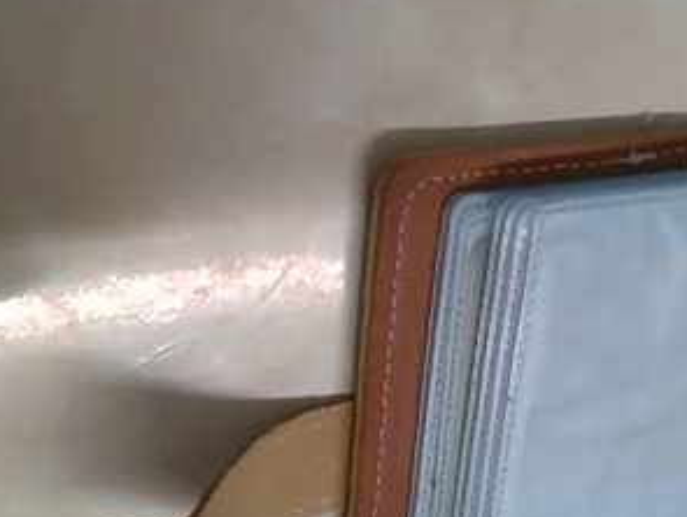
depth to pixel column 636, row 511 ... 17.2 cm
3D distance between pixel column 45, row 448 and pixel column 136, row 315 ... 2.4 cm
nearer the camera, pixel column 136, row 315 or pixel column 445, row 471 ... pixel column 136, row 315
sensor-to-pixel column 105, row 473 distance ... 13.5 cm
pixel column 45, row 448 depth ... 12.9 cm
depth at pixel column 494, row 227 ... 13.8 cm
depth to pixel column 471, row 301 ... 14.3 cm
